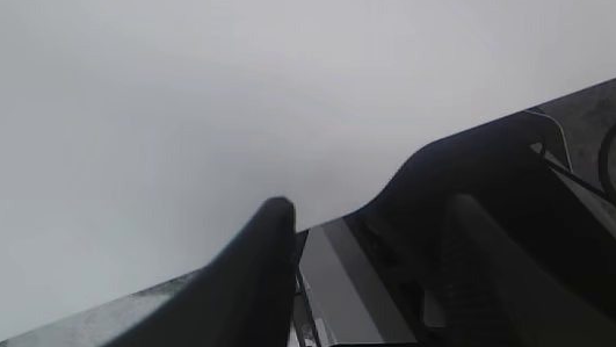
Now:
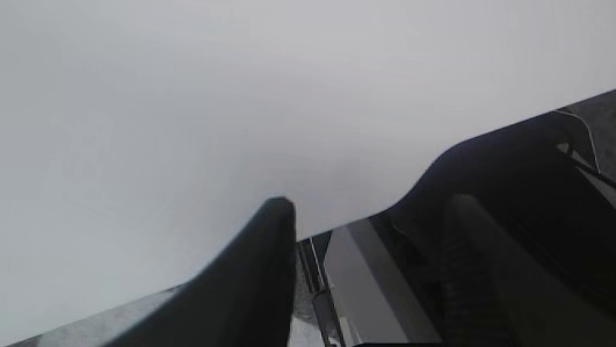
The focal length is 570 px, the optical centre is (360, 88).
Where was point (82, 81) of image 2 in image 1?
[50, 82]
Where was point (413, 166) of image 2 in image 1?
[386, 165]
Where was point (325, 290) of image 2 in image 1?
[300, 292]
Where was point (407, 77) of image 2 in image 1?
[380, 77]
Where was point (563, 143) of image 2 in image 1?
[536, 143]
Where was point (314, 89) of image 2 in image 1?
[288, 90]
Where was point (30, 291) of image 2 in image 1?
out of view
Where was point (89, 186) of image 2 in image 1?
[58, 188]
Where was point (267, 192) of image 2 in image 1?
[240, 192]
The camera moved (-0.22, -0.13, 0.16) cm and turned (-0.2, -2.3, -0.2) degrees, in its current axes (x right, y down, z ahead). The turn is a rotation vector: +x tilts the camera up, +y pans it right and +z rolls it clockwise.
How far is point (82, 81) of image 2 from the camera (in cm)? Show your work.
In image 1: (50, 82)
Lens distortion: small
Without the rotation = (50, 82) rotated by (0.2, 2.3, 0.2) degrees = (79, 79)
Disparity in x = 79 - 82 = -3 px, too small to triangulate
Depth ≈ 30.0 cm
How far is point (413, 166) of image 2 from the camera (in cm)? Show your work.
In image 1: (386, 165)
Lens distortion: small
Without the rotation = (386, 165) rotated by (0.2, 2.3, 0.2) degrees = (409, 163)
Disparity in x = 409 - 413 = -4 px, too small to triangulate
Depth ≈ 33.4 cm
